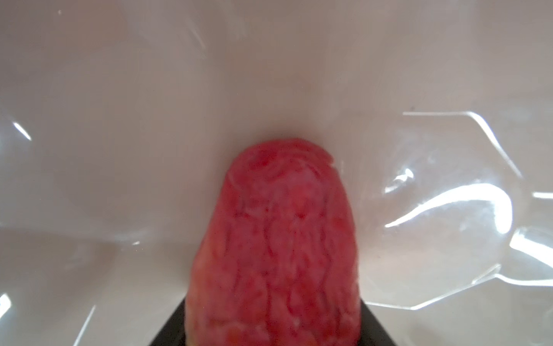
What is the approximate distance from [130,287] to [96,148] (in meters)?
0.05

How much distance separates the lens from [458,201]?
0.254 ft

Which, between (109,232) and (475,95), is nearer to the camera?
(475,95)

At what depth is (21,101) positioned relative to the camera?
6.0 centimetres

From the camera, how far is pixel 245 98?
66mm

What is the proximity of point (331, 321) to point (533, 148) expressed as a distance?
65 millimetres

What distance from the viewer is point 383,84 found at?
62 millimetres

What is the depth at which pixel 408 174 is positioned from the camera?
0.07 metres

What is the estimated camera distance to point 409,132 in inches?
2.69

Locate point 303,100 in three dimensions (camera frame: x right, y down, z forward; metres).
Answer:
(0.007, -0.018, 0.066)

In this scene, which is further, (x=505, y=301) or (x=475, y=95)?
(x=505, y=301)

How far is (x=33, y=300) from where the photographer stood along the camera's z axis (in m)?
0.08

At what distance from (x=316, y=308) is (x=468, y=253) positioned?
0.06 m

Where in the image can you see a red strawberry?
(274, 267)

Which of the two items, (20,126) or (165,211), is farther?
(165,211)

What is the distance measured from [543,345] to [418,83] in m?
0.10

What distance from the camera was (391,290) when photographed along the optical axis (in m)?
0.10

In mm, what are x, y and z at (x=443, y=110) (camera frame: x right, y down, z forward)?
(41, -15, 64)
